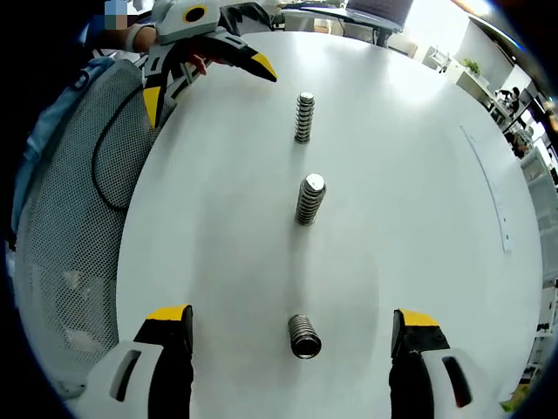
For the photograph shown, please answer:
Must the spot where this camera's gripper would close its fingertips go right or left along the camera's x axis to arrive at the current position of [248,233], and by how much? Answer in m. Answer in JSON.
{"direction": "left", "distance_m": 0.037}

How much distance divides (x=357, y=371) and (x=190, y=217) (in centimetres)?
20.7

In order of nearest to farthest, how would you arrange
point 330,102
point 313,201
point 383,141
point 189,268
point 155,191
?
1. point 313,201
2. point 189,268
3. point 155,191
4. point 383,141
5. point 330,102

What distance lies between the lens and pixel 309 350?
0.245ft

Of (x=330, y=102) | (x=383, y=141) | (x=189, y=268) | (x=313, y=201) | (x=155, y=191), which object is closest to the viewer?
(x=313, y=201)

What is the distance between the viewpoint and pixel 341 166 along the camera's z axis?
175mm

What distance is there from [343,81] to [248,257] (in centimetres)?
30.9

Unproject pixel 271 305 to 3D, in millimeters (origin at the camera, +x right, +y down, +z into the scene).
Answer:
(-13, 65, 134)

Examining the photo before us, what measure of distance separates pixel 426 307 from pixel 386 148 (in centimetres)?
18.2

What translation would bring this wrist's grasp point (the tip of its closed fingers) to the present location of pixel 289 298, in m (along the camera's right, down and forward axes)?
(-0.003, -0.002, 0.010)

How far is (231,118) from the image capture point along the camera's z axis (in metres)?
0.197

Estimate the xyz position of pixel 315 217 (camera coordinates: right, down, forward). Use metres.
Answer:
(0.022, -0.004, 0.148)

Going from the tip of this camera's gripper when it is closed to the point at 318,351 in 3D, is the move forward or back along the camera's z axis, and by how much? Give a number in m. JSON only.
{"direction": "back", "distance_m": 0.051}

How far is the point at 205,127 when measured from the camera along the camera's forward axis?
193 mm

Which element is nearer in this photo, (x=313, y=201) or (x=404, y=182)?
(x=313, y=201)

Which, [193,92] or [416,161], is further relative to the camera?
[193,92]

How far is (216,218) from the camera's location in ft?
0.510

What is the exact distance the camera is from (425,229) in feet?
0.508

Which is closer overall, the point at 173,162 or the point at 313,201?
the point at 313,201

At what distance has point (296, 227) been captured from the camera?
154mm

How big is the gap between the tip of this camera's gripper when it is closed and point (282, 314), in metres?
0.014

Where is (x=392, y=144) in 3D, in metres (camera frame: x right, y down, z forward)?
(0.131, -0.098, 0.189)

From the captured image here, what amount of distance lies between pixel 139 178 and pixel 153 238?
3.56 inches

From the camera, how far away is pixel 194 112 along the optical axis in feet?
0.674

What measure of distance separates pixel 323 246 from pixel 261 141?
0.412ft

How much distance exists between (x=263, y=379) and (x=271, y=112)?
0.283m

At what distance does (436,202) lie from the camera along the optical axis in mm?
166
